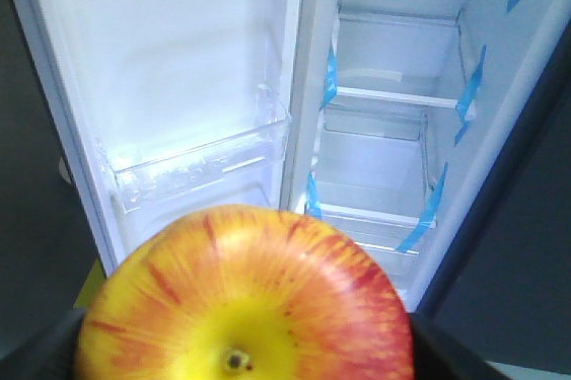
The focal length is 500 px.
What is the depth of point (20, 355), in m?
0.095
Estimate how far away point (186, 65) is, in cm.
68.2
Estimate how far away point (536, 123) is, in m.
0.814
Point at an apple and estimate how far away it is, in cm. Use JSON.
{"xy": [243, 350], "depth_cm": 9.7}
